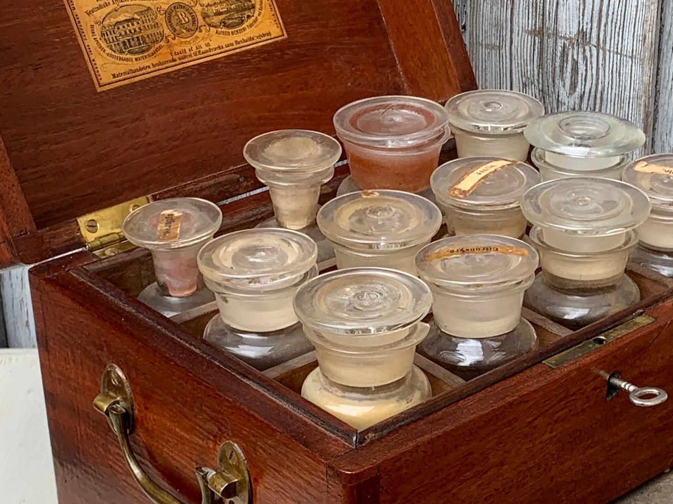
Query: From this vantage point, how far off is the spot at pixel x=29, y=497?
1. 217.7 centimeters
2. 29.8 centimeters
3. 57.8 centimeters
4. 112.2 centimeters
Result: 4
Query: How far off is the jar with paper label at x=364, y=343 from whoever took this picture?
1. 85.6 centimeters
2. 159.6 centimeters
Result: 1
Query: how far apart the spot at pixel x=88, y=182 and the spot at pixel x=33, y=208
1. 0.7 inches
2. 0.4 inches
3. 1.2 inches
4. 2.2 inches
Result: 3
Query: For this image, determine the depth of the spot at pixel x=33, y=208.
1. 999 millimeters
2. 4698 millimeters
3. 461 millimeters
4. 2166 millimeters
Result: 1
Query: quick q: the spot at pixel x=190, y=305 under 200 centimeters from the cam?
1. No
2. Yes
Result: 2
